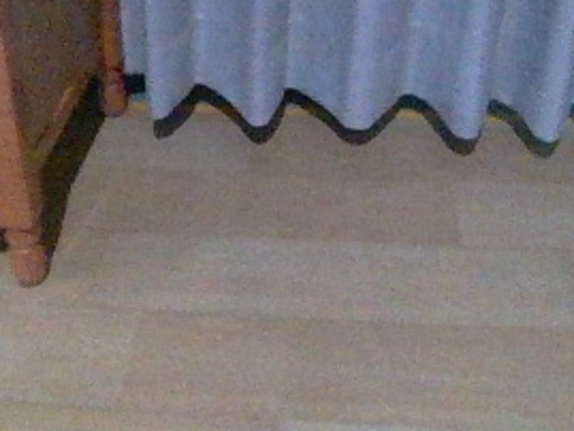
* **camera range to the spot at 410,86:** 97.8 centimetres
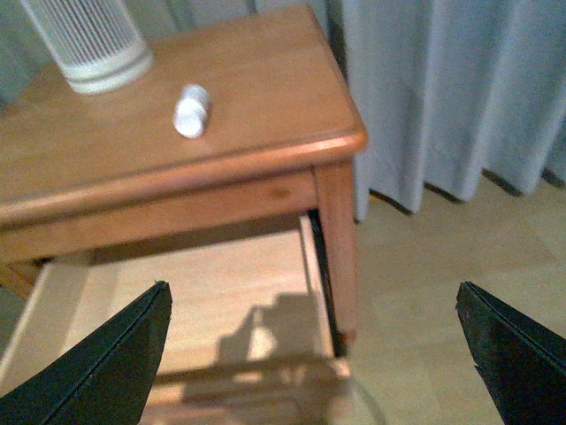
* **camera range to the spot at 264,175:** 34.9 centimetres
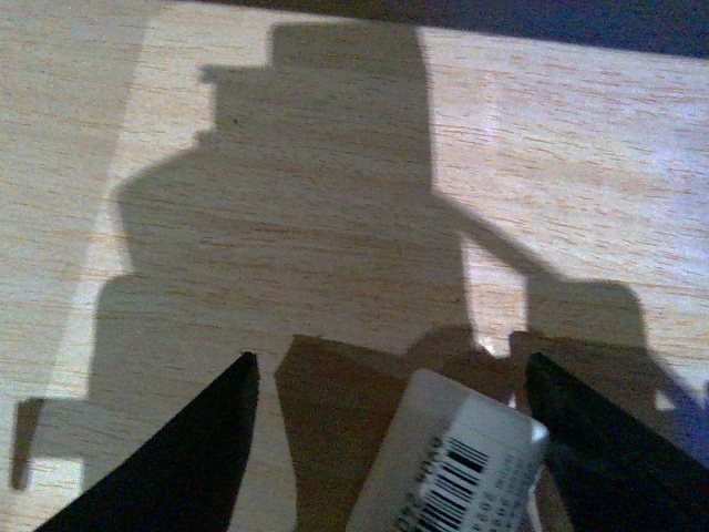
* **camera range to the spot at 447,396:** 8.5 centimetres
